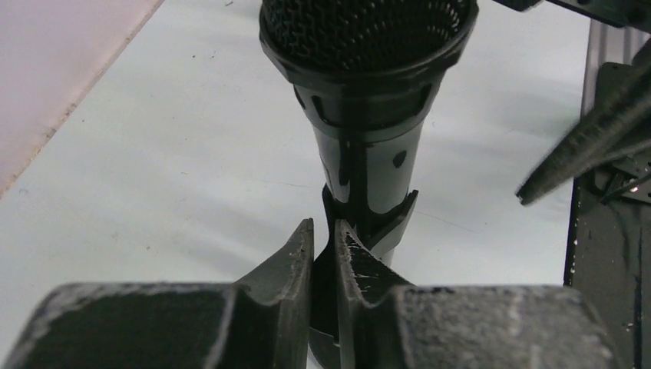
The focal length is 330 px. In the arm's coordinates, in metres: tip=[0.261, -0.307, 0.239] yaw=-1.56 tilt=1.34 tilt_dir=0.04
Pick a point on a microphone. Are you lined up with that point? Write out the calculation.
Microphone: at (365, 53)
Where the gripper would land if lowered straight down: (351, 298)
Offset right in the image: about 0.020 m
Offset up in the image: about 0.013 m
Image right, in the arm's axes = (cos(yaw), sin(yaw)) = (cos(-1.56), sin(-1.56)) = (0.011, -1.000)
Image up, in the arm's axes = (-sin(yaw), cos(yaw)) = (1.000, 0.011)
Move = offset right * image right + offset up * image up = 0.020 * (0.011, -1.000) + 0.013 * (1.000, 0.011) = (0.013, -0.020) m
New position = tip + move = (0.261, -0.307) + (0.013, -0.020) = (0.274, -0.327) m
Length of the move = sqrt(0.013^2 + (-0.020)^2) = 0.024 m
Lined up (within 0.02 m)? 0.024 >= 0.02, so no
